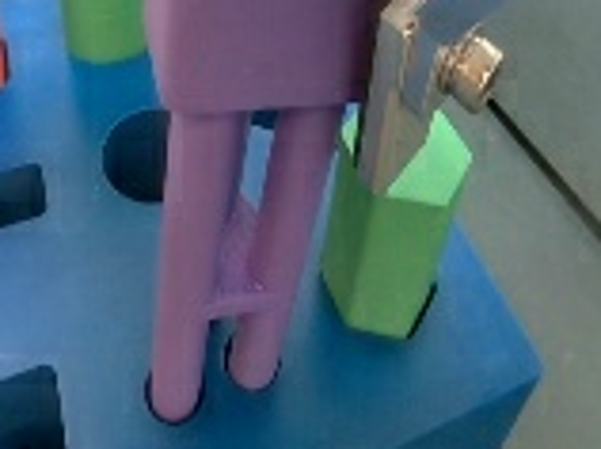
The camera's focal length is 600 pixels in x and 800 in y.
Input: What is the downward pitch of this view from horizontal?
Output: about 48 deg
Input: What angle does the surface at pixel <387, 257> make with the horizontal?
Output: about 89 deg
